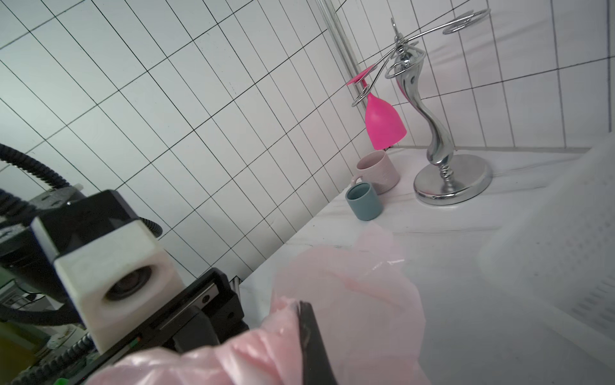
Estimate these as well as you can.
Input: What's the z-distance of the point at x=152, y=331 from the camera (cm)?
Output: 13.1 cm.
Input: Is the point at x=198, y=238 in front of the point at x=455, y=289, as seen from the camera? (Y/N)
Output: N.
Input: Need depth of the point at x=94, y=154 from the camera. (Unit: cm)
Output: 53.0 cm.
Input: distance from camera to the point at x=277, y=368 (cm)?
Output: 6.2 cm.
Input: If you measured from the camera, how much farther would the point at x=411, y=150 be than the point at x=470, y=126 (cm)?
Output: 16.1 cm.
